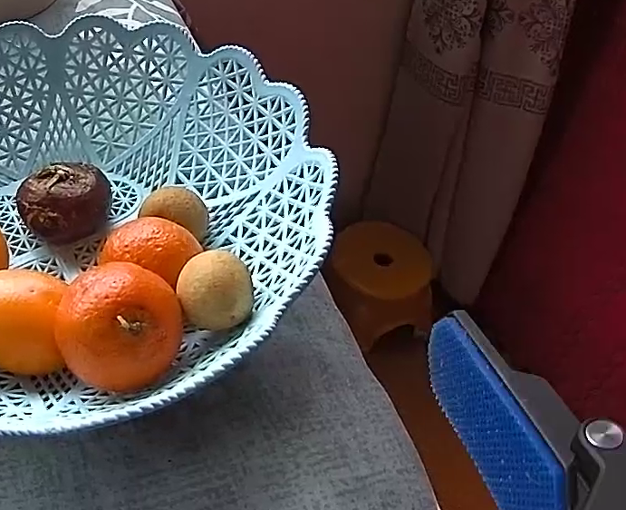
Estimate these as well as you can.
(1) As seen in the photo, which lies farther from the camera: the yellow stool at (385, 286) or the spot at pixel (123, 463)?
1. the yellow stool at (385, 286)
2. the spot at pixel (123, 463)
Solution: 1
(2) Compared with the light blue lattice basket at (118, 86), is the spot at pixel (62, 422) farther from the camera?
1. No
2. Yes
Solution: 1
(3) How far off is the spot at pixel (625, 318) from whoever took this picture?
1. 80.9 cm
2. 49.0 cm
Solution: 1
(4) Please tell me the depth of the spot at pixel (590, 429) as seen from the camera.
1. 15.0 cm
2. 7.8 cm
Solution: 2
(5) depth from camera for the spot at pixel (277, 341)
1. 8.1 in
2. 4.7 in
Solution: 1
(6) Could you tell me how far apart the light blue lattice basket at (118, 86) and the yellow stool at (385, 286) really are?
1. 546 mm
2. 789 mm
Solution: 2
